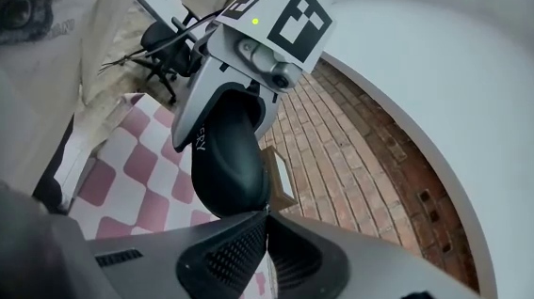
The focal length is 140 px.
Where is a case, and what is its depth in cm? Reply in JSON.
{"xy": [227, 164], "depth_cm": 11.0}
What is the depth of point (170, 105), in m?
1.29
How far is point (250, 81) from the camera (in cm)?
14.5
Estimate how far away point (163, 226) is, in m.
0.25
